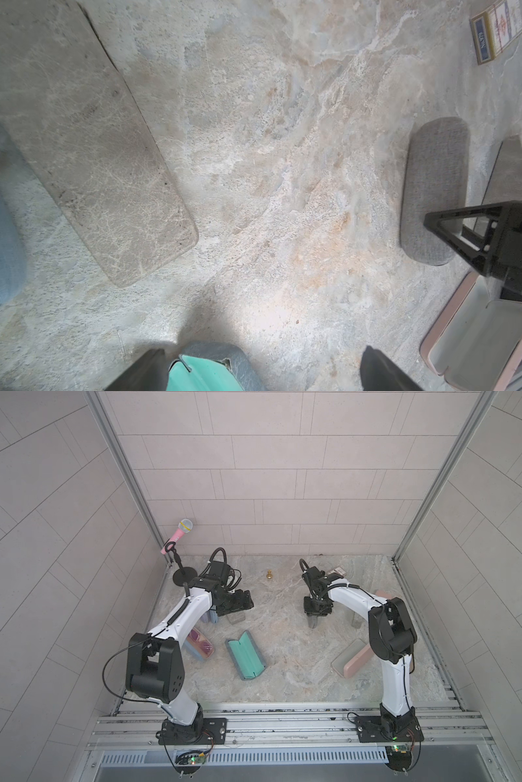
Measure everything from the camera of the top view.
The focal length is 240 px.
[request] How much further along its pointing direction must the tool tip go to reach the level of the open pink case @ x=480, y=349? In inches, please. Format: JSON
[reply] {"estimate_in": 6.9}
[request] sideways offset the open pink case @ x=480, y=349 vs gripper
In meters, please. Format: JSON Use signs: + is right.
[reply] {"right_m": 0.322}
